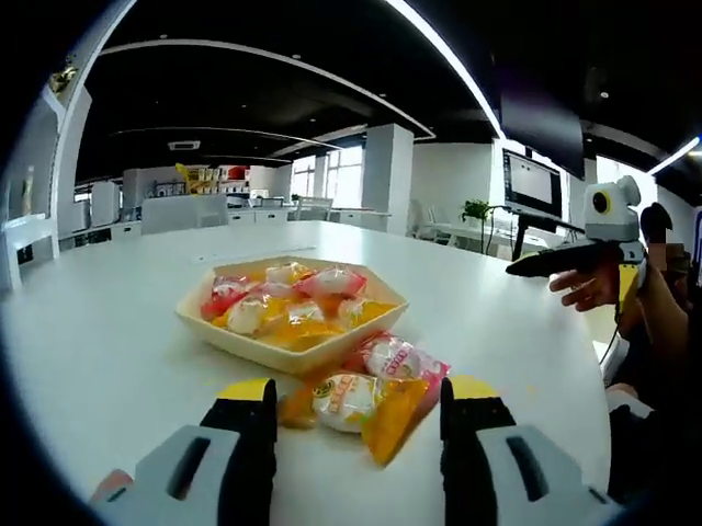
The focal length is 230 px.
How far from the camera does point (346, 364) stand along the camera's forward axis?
0.14 metres

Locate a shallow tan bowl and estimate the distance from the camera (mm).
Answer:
[253,349], 124 mm

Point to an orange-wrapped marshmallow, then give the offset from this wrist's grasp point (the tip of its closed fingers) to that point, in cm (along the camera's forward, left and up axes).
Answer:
(330,402), offset (-2.2, 1.1, -1.8)

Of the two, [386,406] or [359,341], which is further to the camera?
[359,341]

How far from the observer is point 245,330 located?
154 millimetres

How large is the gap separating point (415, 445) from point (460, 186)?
16.025 feet

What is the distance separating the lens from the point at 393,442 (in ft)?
0.28

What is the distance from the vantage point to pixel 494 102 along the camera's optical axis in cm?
216.2

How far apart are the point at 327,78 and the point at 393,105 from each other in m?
1.23

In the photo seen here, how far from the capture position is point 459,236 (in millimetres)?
2097

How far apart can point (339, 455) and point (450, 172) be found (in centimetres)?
505.6

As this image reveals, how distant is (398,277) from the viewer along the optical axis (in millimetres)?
370

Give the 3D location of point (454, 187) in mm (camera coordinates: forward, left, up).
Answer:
(4255, -1976, 1618)

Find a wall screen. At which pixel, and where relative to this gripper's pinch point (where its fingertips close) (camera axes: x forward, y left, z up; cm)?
(535,186), offset (55.5, -71.1, 37.0)

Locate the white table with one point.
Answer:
(99, 330)

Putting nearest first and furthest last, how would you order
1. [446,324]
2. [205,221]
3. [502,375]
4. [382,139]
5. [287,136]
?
1. [502,375]
2. [446,324]
3. [205,221]
4. [382,139]
5. [287,136]

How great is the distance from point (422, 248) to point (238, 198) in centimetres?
697.1

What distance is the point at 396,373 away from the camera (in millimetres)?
127

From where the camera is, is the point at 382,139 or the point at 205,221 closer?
the point at 205,221

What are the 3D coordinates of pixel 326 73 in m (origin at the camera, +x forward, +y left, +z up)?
(2.211, 0.416, 2.517)

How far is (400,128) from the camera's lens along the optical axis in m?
3.81
